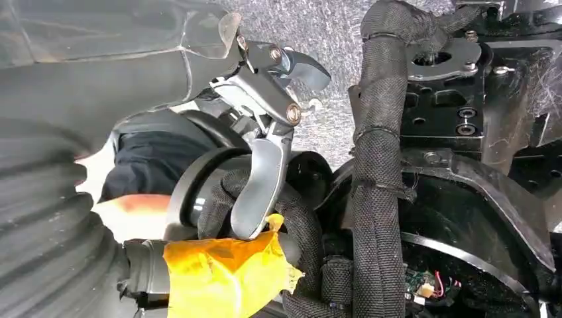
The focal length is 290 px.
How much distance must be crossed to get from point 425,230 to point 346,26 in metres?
0.801

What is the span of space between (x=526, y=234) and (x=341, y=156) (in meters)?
1.047

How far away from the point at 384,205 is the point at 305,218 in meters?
0.039

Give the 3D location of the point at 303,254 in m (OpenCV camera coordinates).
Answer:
(0.008, 0.042, 0.126)

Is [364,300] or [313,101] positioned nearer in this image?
[364,300]

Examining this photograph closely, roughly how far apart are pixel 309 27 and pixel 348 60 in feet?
0.506

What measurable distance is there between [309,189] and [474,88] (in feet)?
0.374

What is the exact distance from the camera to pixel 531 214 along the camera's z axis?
12.4 centimetres

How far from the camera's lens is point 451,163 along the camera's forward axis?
130 millimetres

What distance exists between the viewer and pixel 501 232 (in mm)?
120

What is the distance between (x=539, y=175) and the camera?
0.286m

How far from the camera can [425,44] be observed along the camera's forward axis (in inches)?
7.67

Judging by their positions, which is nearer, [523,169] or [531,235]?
[531,235]

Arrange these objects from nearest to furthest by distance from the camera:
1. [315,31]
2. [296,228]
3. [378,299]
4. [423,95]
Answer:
[378,299] < [296,228] < [423,95] < [315,31]

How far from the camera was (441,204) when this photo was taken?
0.123m

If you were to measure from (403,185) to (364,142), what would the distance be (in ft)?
0.080

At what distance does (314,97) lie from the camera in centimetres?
101.7

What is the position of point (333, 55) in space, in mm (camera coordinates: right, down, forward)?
(148, -327, 878)

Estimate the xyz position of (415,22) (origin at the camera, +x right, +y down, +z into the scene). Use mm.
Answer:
(77, -82, 167)

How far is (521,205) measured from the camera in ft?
0.408

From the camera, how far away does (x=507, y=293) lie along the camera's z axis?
115mm

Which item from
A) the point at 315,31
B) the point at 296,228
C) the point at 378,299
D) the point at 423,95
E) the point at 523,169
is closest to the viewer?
the point at 378,299

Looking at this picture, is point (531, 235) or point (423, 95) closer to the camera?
point (531, 235)
